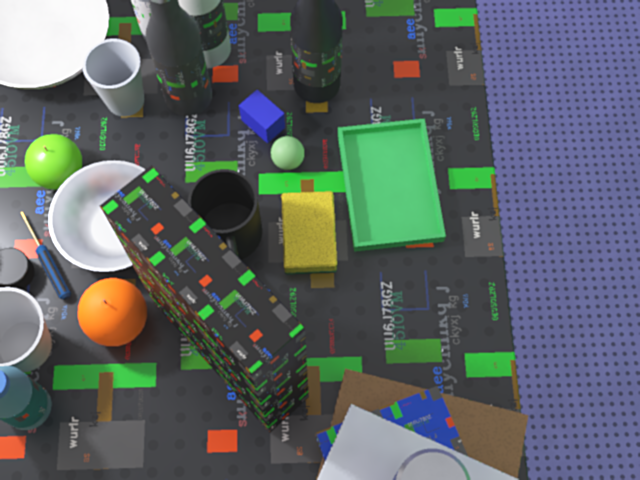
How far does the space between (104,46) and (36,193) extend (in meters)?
0.195

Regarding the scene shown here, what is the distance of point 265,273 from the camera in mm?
1074

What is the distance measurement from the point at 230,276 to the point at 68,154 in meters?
0.395

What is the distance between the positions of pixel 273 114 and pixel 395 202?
181 mm

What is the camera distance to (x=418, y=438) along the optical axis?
3.039 ft

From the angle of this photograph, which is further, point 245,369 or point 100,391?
point 100,391

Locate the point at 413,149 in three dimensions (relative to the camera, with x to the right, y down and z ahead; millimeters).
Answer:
(115, -111, 1129)

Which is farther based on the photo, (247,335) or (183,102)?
(183,102)

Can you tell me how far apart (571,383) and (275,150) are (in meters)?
1.020

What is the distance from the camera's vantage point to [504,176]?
2.016 m

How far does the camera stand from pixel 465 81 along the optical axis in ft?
3.829

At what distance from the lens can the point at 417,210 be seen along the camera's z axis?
110.0 centimetres

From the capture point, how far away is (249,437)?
1.006 metres

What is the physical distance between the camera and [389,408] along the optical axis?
0.964 metres

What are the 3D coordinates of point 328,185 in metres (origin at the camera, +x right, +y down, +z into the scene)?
(0.010, -0.066, 1.115)

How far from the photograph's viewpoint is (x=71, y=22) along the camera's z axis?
3.914 ft

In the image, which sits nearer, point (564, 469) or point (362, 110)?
point (362, 110)
